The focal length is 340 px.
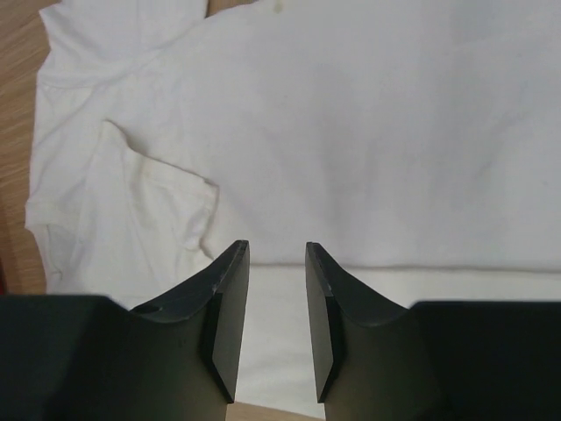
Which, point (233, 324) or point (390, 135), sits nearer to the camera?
point (233, 324)

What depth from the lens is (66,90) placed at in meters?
0.374

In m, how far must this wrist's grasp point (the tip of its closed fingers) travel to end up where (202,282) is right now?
0.056

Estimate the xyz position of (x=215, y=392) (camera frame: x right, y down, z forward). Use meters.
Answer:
(-0.016, 0.044, 0.082)

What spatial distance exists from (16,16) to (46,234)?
0.257 metres

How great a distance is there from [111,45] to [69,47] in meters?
0.061

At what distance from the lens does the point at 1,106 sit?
426mm

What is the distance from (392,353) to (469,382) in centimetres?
1.5

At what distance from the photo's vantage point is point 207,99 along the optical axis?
30.5cm

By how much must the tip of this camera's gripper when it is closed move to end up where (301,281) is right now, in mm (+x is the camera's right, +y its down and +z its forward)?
(19, 42, 140)

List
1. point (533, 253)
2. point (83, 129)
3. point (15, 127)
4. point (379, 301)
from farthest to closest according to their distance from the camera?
point (15, 127), point (83, 129), point (533, 253), point (379, 301)

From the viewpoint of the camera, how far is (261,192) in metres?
0.293

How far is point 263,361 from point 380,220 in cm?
16.9

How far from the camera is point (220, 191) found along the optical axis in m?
0.310

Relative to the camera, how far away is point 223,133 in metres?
0.302

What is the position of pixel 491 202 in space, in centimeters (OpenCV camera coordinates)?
(13.9, -0.5, 22.6)

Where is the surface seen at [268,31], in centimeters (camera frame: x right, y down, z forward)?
(-1.1, -14.4, 27.5)

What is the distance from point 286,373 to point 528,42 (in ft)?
0.998

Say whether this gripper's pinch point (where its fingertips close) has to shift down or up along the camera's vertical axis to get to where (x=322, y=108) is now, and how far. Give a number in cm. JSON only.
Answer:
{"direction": "up", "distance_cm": 9.6}

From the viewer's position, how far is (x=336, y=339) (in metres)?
0.072

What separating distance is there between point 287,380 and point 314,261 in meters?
0.227

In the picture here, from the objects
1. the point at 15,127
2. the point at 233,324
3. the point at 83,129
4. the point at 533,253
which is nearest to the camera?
the point at 233,324

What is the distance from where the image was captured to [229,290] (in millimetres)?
98

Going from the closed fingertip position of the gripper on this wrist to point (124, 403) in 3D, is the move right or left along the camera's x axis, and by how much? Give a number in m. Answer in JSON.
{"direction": "left", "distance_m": 0.017}

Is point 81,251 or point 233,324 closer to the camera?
point 233,324

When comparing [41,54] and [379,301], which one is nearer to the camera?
[379,301]

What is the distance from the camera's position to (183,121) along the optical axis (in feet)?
1.042
